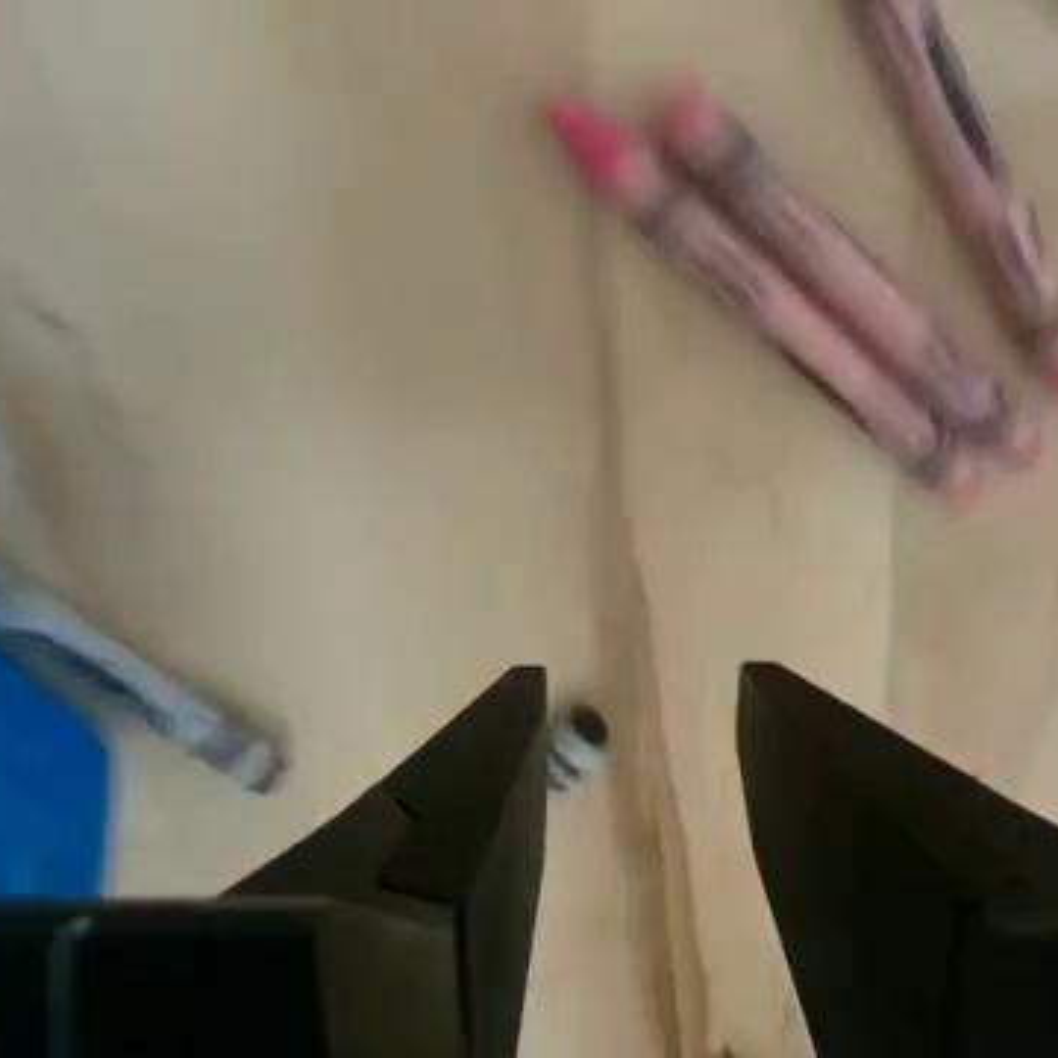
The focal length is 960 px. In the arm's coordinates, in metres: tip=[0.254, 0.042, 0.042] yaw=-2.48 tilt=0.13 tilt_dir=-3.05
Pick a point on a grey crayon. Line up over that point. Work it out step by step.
Grey crayon: pixel (57, 633)
Where the gripper would land: (594, 512)
Gap right in the image ≈ -0.087 m
Gap up in the image ≈ -0.016 m
Image right, in the arm's axes = (cos(yaw), sin(yaw)) = (cos(-2.48), sin(-2.48)) = (-0.789, -0.614)
Image up, in the arm's axes = (-sin(yaw), cos(yaw)) = (0.614, -0.789)
Move = gap right × image right + gap up × image up = -0.087 × (-0.789, -0.614) + (-0.016) × (0.614, -0.789) = (0.059, 0.066) m
Target = tip + move = (0.254, 0.042) + (0.059, 0.066) = (0.313, 0.108) m
Length of the move = √(0.059² + 0.066²) = 0.089 m
Lined up before moving (within 0.02 m)? 0.089 ≥ 0.02, so no
